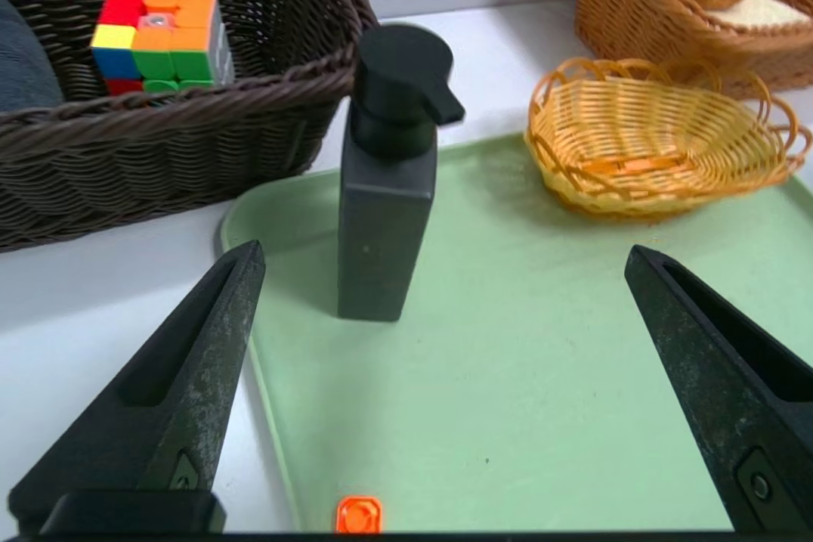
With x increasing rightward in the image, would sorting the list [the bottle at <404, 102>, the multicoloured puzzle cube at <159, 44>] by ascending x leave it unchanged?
no
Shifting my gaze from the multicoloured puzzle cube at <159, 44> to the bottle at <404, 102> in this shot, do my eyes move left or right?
right
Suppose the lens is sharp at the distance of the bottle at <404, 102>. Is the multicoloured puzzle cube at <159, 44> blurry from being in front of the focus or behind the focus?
behind the focus
